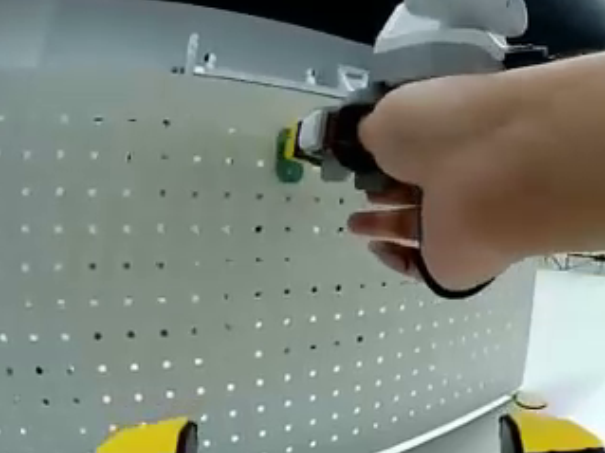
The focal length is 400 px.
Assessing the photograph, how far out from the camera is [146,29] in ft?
8.173

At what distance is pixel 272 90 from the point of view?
1.020 ft

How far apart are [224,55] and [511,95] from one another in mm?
2987

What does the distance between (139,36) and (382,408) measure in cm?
288.2

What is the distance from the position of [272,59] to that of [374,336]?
292.0cm

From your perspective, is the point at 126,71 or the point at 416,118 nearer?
the point at 416,118

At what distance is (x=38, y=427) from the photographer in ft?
0.766

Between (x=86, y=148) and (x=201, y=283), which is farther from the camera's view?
(x=201, y=283)

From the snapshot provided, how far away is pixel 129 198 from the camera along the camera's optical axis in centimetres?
26.7

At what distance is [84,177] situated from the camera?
0.250 meters

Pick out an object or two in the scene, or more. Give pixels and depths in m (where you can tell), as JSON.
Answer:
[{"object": "white bench", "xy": [586, 342], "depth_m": 0.707}, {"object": "hook assembly", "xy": [289, 167]}, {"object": "white perforated mounting plate", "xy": [207, 285], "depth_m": 0.297}]

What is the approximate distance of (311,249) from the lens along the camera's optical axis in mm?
337

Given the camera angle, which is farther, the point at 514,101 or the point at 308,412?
the point at 308,412

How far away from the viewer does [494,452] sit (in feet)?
1.227

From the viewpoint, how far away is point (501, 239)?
0.120 m

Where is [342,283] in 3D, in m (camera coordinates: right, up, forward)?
(0.035, -0.050, 0.353)

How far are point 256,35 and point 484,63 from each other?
10.106ft

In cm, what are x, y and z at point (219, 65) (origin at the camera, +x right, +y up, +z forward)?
(-63.2, 117.8, 274.5)
